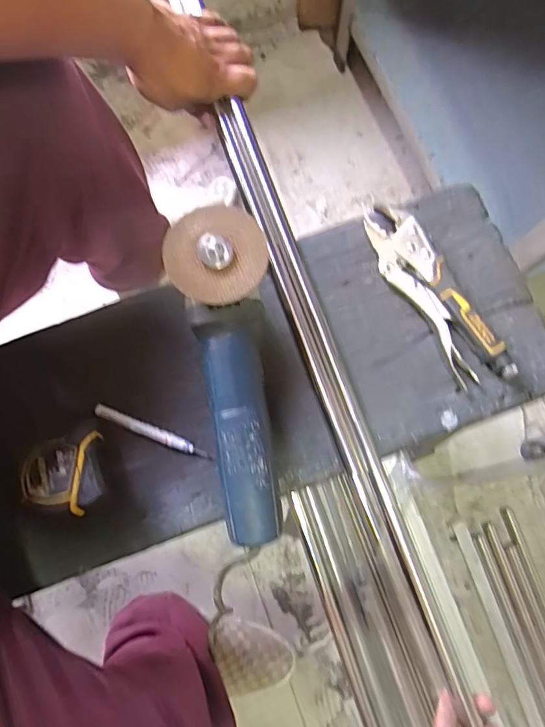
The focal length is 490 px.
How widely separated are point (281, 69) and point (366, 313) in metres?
0.733

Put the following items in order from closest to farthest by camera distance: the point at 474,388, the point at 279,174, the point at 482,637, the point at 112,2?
the point at 112,2, the point at 474,388, the point at 482,637, the point at 279,174

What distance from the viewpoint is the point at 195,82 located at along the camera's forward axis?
492 mm

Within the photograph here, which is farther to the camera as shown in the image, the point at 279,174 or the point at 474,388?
the point at 279,174

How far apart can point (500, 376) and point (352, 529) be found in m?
0.447

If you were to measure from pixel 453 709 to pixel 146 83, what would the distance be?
2.108 feet

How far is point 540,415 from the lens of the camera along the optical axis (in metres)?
0.860

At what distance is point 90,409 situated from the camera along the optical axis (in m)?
0.480

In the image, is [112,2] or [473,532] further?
[473,532]

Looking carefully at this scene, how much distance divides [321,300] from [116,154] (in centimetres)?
30.0

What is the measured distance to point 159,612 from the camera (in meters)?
0.692

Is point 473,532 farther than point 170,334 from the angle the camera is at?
Yes

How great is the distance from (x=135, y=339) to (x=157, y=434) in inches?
3.97

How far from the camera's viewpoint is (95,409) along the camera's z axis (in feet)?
1.573

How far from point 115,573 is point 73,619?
0.330 feet

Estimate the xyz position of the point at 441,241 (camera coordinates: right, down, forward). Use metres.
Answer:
(0.182, -0.131, 0.523)

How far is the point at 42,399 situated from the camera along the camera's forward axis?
47.3cm

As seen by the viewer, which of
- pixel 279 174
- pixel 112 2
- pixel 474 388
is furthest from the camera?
pixel 279 174

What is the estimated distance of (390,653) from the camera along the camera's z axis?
2.413ft

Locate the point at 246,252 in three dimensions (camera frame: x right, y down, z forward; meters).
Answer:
(-0.023, -0.097, 0.426)

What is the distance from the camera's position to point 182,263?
0.425 m

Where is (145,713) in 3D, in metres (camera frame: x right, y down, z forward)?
(-0.099, 0.273, 0.379)

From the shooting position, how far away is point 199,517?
1.539ft
